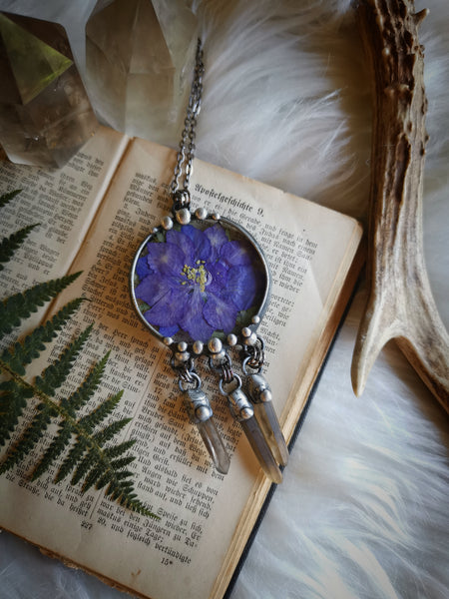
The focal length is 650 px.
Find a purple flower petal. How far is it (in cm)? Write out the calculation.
Location: (196, 317)
Edges: (193, 288), (200, 340)
Apparent span = √((200 − 193)² + (340 − 288)²) = 52 px
True span ≈ 1.7 cm
Distance from the camera = focal length × true span ÷ apparent span = 650 × 1.7 ÷ 52 = 21.2 cm
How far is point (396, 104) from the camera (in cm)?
20.9
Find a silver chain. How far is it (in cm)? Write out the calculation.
Location: (189, 137)
Edges: (177, 207), (201, 41)
Apparent span = √((201 − 177)² + (207 − 41)²) = 168 px
True span ≈ 5.7 cm
Distance from the camera = focal length × true span ÷ apparent span = 650 × 5.7 ÷ 168 = 22.1 cm
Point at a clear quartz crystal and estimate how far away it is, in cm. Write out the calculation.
Location: (261, 449)
Edges: (246, 420), (278, 483)
Apparent span = √((278 − 246)² + (483 − 420)²) = 71 px
True span ≈ 2.2 cm
Distance from the camera = focal length × true span ÷ apparent span = 650 × 2.2 ÷ 71 = 20.1 cm
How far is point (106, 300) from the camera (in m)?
0.215
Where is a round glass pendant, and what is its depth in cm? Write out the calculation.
Location: (200, 282)
Edges: (139, 248), (261, 315)
Apparent span = √((261 − 139)² + (315 − 248)²) = 139 px
True span ≈ 4.5 cm
Distance from the camera = focal length × true span ÷ apparent span = 650 × 4.5 ÷ 139 = 21.0 cm
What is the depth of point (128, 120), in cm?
22.6
